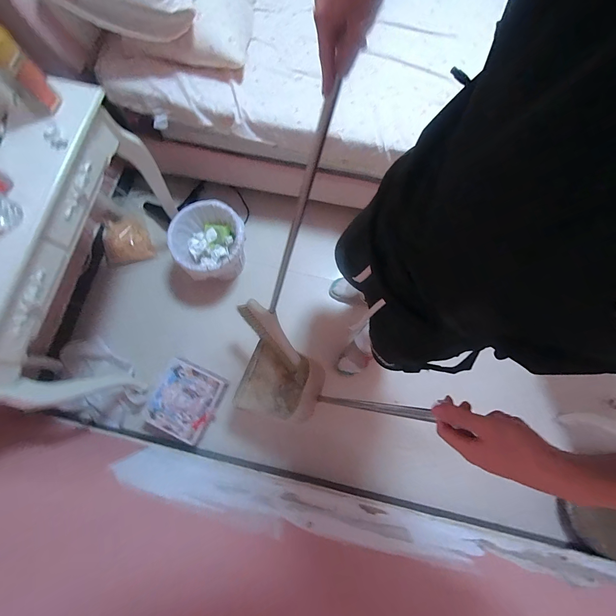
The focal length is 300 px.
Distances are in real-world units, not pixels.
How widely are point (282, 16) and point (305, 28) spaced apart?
0.340ft

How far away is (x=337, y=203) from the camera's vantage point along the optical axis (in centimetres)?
130.6

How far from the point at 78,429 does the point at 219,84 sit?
133.9 cm

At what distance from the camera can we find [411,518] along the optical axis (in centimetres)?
102.6

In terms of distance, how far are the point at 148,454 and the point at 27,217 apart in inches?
32.13

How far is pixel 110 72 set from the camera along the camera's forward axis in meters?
1.027

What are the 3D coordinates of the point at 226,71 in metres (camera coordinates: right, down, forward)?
(-0.265, -0.766, 0.975)

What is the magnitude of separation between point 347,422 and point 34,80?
4.693ft

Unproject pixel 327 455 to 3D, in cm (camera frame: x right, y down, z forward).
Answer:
(8.2, 62.0, 126.1)

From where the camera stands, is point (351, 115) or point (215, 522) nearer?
point (215, 522)

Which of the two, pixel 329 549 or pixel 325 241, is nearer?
pixel 329 549

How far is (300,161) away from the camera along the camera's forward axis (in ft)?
3.608

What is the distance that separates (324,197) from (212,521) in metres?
1.184

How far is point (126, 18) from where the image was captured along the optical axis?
81.8 cm

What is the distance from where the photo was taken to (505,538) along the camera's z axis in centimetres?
103.7

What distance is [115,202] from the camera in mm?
1310

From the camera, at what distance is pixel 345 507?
3.257 ft

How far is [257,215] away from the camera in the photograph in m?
1.395

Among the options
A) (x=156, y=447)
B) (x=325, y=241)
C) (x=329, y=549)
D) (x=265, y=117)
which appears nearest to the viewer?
(x=329, y=549)

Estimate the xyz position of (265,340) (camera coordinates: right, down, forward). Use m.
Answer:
(-0.149, 0.113, 1.040)

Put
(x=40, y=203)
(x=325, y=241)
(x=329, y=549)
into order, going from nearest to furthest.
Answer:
1. (x=40, y=203)
2. (x=329, y=549)
3. (x=325, y=241)

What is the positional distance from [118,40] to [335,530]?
1592mm

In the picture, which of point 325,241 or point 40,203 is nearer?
point 40,203
